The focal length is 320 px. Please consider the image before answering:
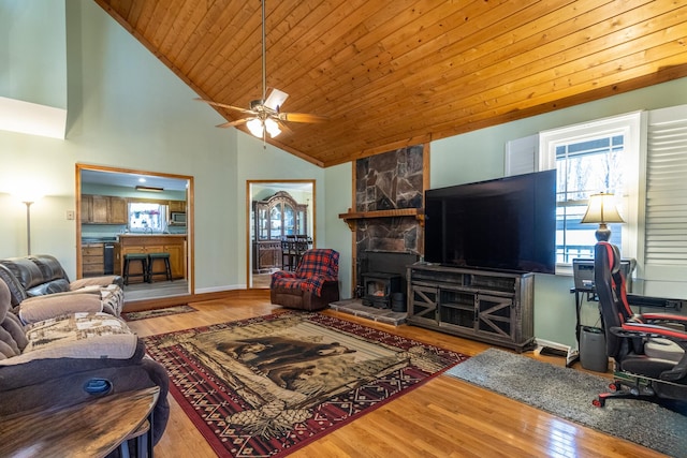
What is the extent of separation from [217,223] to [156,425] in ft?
16.2

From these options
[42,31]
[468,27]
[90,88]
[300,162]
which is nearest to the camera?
[468,27]

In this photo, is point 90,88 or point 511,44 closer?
point 511,44

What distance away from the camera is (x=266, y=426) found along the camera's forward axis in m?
2.05

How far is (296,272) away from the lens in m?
5.65

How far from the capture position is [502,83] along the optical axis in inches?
131

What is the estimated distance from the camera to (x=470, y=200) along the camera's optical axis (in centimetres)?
378

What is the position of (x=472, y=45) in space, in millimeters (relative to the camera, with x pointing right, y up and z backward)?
(1215, 1725, -3012)

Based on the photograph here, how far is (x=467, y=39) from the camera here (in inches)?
117

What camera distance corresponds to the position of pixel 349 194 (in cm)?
586

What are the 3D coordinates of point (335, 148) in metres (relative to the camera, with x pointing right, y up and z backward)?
(-0.14, 1.43, -5.68)

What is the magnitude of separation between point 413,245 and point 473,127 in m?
1.81

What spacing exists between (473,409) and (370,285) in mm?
2932

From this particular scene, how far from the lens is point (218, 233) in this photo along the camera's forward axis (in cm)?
598

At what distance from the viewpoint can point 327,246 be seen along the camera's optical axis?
20.8 ft

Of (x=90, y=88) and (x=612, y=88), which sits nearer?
(x=612, y=88)

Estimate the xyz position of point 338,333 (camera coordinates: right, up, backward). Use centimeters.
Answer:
(-6, -128, -393)

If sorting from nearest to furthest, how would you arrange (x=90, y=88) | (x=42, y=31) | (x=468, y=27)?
(x=468, y=27)
(x=42, y=31)
(x=90, y=88)

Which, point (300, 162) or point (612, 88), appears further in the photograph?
point (300, 162)

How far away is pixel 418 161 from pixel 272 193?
619cm

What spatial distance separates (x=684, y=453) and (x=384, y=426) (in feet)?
5.40

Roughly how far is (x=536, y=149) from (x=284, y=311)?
4017 mm

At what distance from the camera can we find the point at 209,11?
13.0 ft
